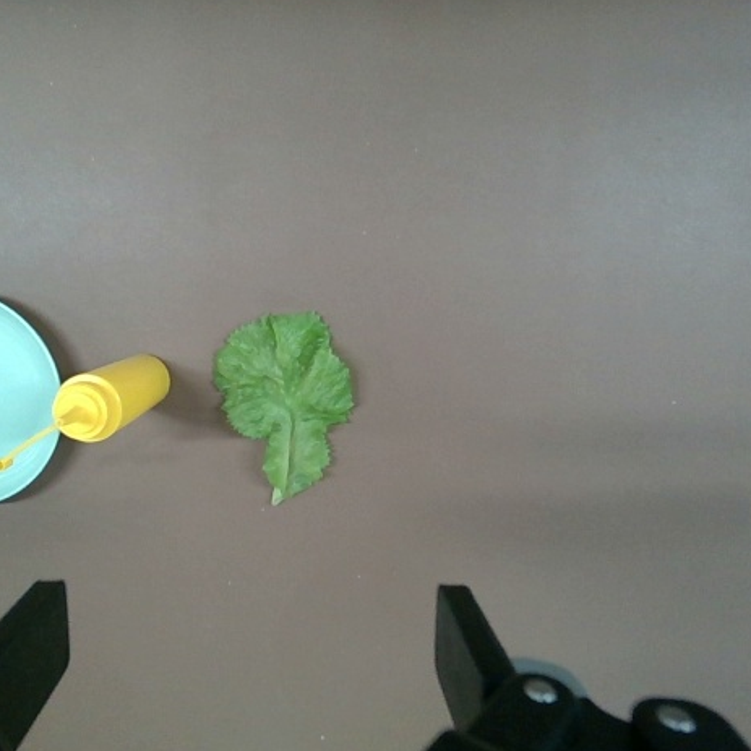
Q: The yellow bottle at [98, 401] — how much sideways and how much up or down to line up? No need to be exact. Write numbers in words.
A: left: twelve centimetres, up: one centimetre
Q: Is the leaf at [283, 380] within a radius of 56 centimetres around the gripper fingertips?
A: yes
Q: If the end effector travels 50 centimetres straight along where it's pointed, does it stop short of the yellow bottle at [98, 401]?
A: no
